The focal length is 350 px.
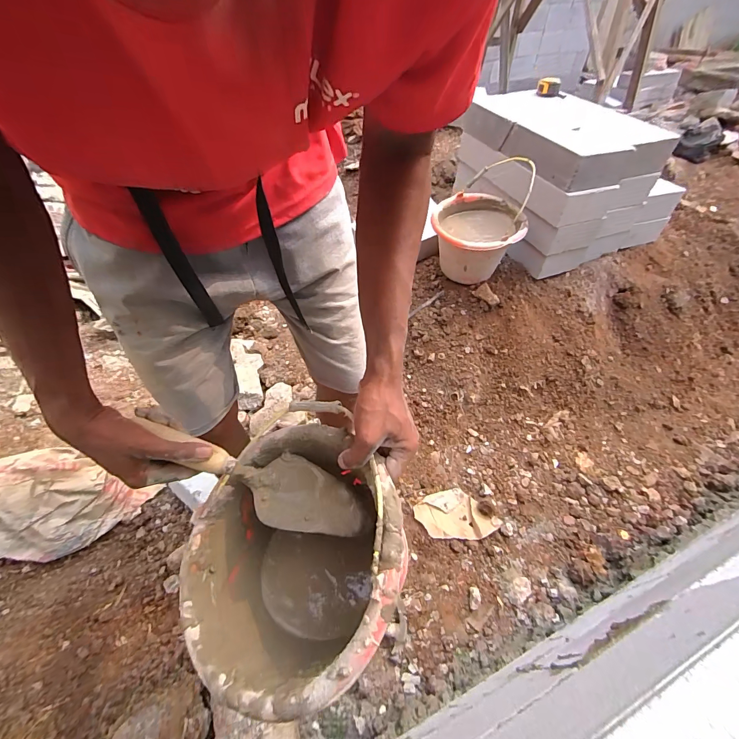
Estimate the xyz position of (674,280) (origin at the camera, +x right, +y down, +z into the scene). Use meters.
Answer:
(1.130, -0.329, 1.314)

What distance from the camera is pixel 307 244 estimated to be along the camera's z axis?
529mm

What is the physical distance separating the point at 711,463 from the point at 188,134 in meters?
1.50

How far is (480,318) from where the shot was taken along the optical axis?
1.17 meters

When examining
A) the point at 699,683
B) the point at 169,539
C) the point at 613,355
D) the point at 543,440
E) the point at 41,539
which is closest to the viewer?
the point at 699,683

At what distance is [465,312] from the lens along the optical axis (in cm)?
118.4

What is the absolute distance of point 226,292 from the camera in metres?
0.52

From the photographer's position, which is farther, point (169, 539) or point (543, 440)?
point (543, 440)

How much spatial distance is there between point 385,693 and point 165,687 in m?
0.44

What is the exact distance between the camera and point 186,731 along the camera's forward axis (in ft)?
2.13

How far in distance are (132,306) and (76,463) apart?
0.64m

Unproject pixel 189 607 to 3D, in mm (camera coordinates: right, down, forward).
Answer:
(-210, 277, 413)

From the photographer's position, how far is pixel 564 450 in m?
1.10

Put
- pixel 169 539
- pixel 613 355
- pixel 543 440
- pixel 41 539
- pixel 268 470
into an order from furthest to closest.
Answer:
pixel 613 355
pixel 543 440
pixel 169 539
pixel 41 539
pixel 268 470

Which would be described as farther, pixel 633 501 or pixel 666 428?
pixel 666 428

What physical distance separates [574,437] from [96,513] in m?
1.37

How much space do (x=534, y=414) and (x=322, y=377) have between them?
82.1 centimetres

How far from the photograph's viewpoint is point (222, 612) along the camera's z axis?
436 millimetres

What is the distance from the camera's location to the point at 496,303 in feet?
3.82

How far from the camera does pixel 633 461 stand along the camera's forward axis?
3.550ft

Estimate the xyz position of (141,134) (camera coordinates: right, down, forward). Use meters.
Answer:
(-0.147, -0.152, 0.228)

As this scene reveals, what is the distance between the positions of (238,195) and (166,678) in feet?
3.02

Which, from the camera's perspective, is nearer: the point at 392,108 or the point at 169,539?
the point at 392,108
